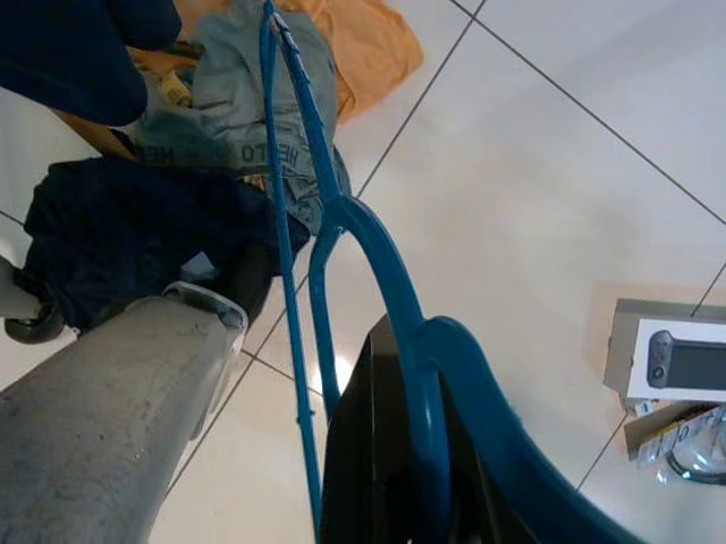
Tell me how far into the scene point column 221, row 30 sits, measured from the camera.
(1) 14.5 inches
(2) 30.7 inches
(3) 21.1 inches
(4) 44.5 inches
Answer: (3)
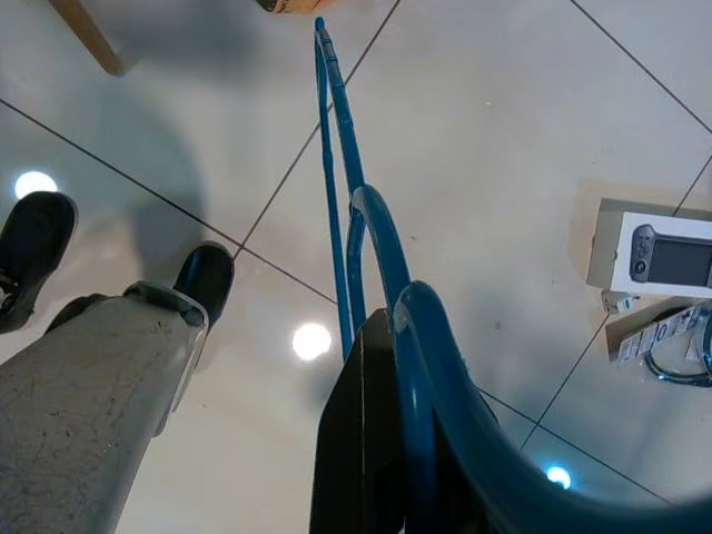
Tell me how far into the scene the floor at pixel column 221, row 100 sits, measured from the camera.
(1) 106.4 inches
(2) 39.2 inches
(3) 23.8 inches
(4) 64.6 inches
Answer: (3)
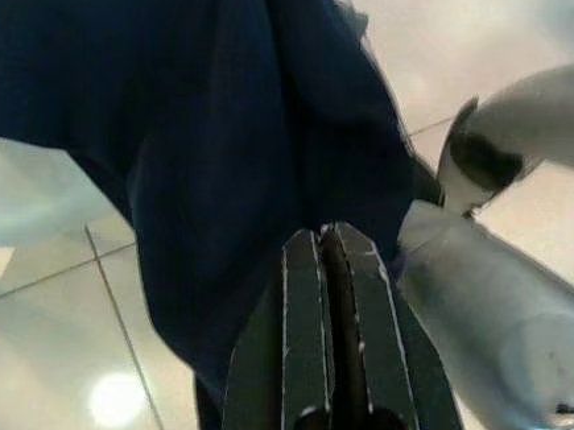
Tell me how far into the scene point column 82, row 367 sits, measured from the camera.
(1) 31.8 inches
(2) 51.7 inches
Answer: (1)
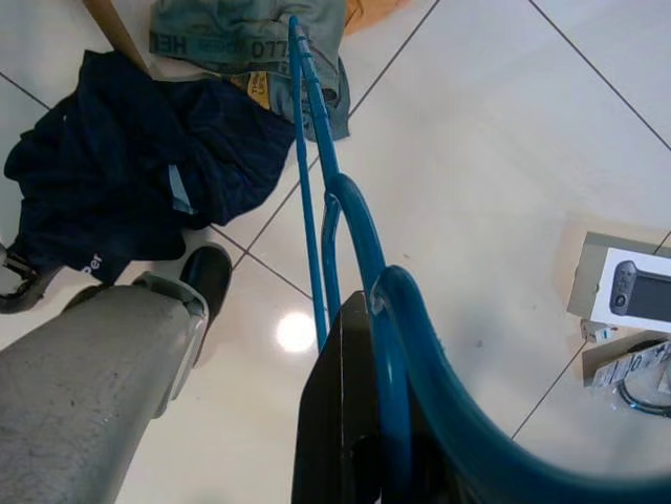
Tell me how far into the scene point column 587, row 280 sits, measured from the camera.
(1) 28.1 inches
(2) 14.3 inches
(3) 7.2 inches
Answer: (1)
